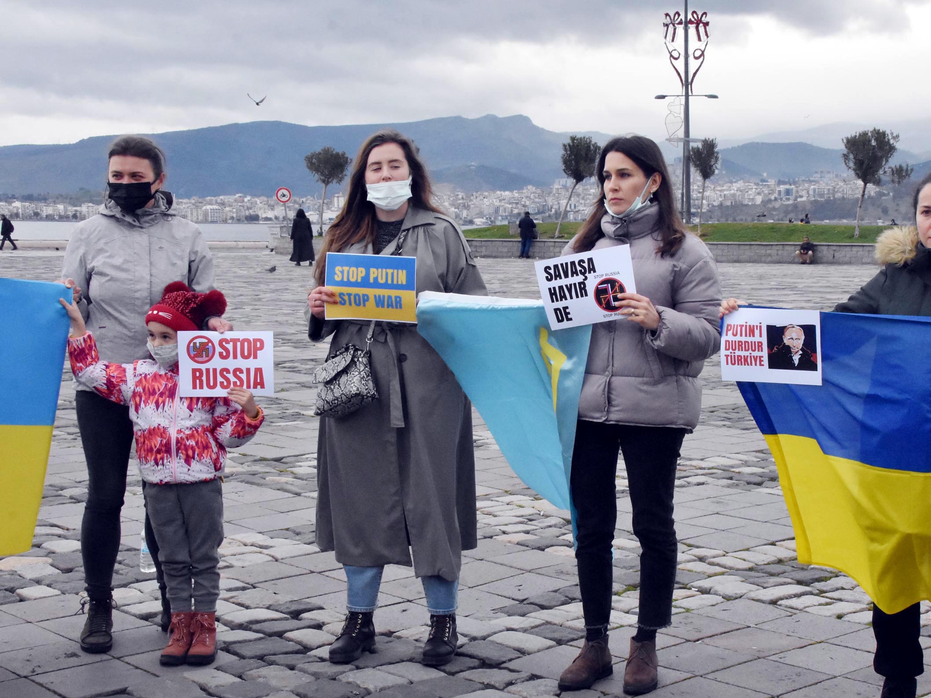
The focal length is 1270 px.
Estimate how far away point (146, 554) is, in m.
5.64
